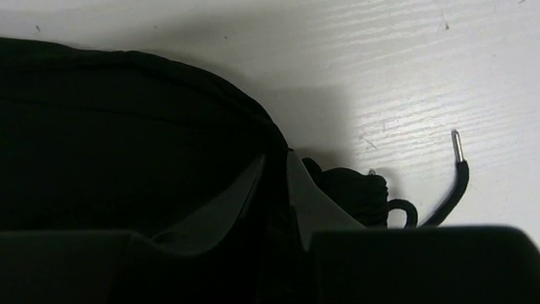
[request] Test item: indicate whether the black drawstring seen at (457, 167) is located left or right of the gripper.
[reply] It's right for the black drawstring seen at (457, 167).
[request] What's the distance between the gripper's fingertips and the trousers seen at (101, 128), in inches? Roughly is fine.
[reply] Looks like 4 in.
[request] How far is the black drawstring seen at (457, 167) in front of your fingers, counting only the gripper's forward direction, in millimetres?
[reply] About 29 mm.
